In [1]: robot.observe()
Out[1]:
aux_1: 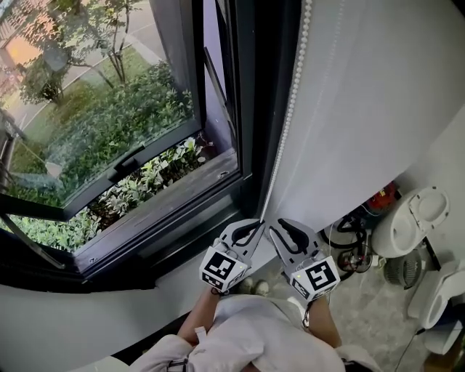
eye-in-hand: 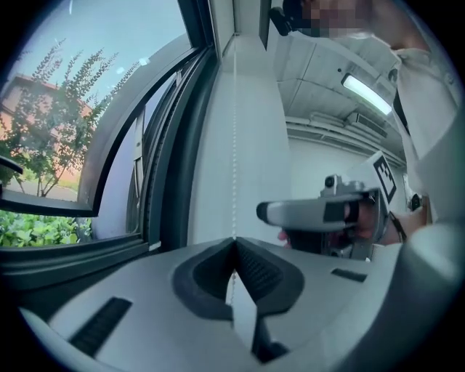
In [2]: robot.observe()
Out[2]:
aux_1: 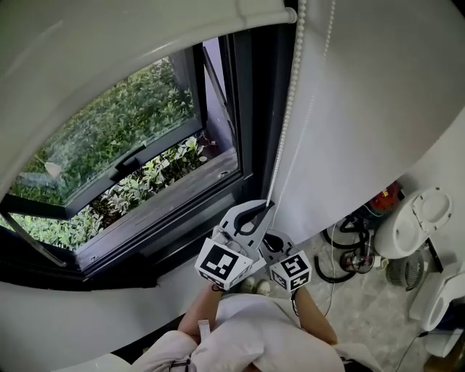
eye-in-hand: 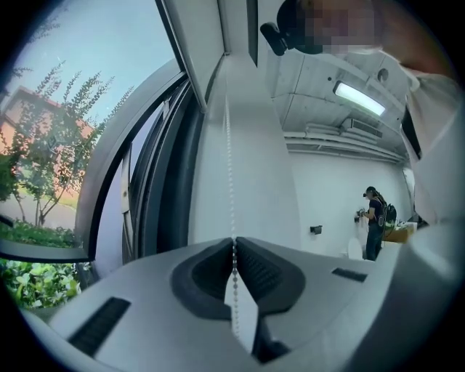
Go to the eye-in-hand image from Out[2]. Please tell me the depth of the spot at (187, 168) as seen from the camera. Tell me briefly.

The depth of the spot at (187, 168) is 222mm.

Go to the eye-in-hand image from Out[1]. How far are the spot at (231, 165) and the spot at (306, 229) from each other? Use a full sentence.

distance from the spot at (231, 165) to the spot at (306, 229) is roughly 199mm

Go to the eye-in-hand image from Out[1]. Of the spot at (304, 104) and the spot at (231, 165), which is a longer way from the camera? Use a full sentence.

Ranking the spot at (304, 104) and the spot at (231, 165) by depth, the farther comes out as the spot at (304, 104).

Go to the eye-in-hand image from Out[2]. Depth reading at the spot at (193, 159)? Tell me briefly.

The spot at (193, 159) sits 250mm from the camera.

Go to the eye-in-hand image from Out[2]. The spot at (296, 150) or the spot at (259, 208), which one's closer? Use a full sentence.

For the spot at (259, 208) versus the spot at (296, 150), closer to the camera is the spot at (259, 208).

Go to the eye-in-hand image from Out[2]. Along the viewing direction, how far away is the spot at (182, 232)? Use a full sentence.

The distance between the lens and the spot at (182, 232) is 188mm.

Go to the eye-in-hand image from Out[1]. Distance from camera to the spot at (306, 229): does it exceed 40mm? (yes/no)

Yes.

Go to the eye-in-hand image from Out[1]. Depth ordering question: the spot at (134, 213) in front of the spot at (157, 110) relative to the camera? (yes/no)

Yes.

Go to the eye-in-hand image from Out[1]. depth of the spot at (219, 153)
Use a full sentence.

The range from the camera to the spot at (219, 153) is 259mm.

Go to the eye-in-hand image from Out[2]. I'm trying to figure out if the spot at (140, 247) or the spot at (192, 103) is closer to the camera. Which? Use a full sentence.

Of the two, the spot at (140, 247) and the spot at (192, 103), the one nearest the camera is the spot at (140, 247).

